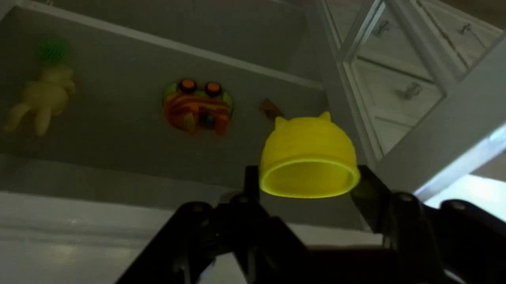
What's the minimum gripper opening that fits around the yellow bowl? 4.9 cm.
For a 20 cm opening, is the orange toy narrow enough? Yes.
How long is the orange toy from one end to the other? 11.9 cm.
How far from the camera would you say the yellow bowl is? 18.2 cm.
